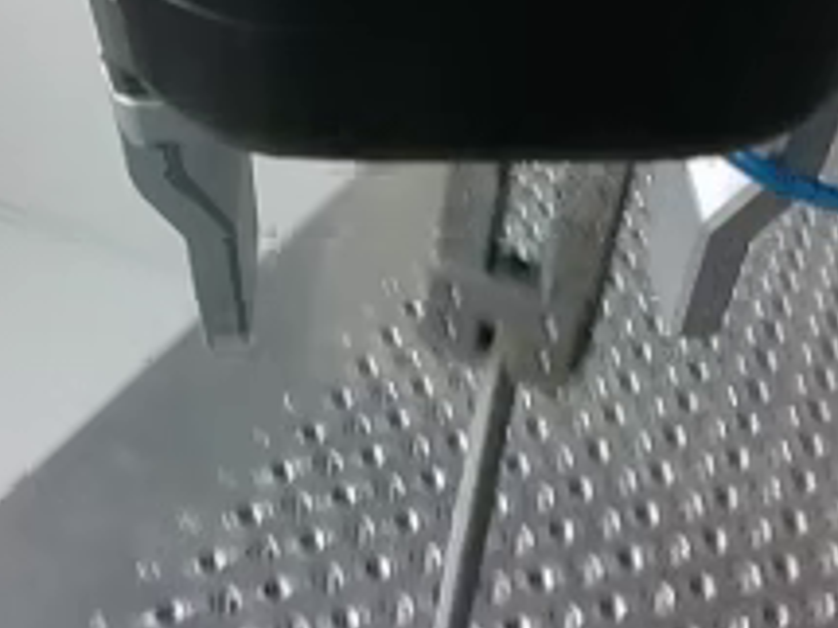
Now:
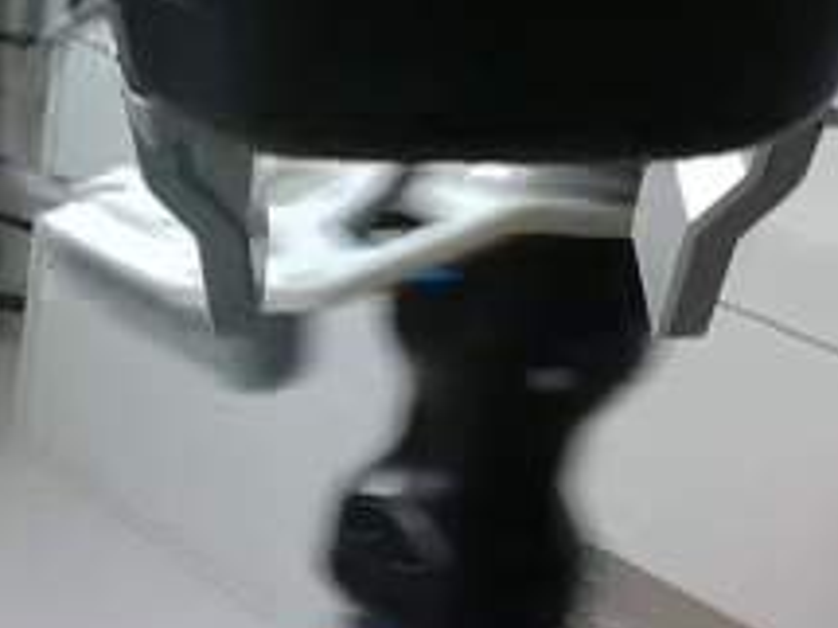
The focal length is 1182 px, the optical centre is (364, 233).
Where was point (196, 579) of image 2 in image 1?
[156, 271]
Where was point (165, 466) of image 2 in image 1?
[97, 164]
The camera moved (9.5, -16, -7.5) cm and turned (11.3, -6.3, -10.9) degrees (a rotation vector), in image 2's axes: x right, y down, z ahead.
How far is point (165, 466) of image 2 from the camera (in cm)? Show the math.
Match in image 1: (97, 164)
Lens distortion: small
With the camera's turn undone = (97, 164) rotated by (-11.3, 6.3, 10.9) degrees = (225, 360)
Parallax in y = 360 - 466 = -106 px
Pixels from centre = 360 - 233 = 127 px
Depth = (focal length * move down - pixels from centre * move ahead) / parallax = (1182 * (-16) - 127 * (-7.5)) / (-106) = (-18912 - (-952.5)) / (-106) = -17959.5 / (-106) = 169.4 cm
